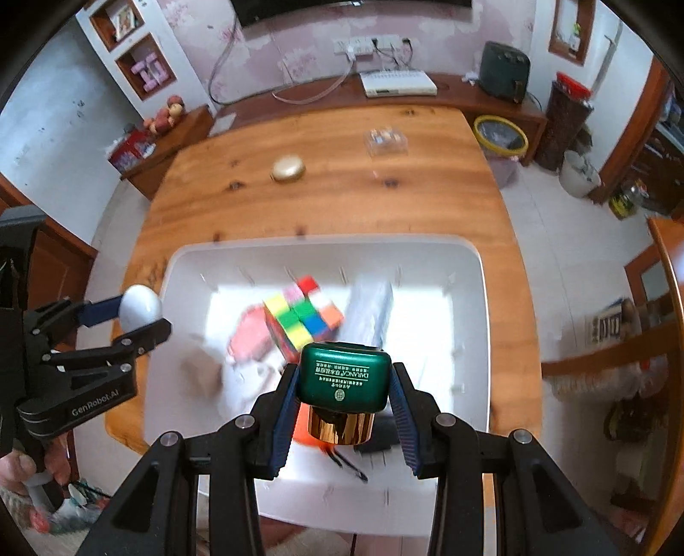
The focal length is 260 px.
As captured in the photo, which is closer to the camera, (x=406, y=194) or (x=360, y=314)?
(x=360, y=314)

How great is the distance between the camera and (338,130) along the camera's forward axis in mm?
396

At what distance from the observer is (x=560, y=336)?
31.29 inches

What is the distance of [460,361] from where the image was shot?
22.7 centimetres

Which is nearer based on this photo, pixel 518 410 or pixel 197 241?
pixel 518 410

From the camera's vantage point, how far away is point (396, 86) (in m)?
0.829

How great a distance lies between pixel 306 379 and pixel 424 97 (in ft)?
4.003

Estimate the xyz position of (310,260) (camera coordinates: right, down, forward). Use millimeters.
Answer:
(-34, -41, 252)

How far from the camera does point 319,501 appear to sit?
19.1 centimetres

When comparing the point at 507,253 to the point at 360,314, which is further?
the point at 507,253

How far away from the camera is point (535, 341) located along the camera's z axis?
242mm

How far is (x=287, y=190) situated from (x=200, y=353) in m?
0.256

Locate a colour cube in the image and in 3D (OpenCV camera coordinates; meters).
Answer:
(306, 319), at (-0.034, 0.014, 0.223)

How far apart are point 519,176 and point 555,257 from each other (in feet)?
1.611

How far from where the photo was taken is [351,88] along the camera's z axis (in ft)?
3.046

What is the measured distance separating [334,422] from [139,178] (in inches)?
60.14

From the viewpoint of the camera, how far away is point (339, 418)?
10.8cm

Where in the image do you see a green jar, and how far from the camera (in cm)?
(344,379), 10.6 cm

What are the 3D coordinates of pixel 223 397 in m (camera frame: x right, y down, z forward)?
(-0.135, 0.105, 0.254)
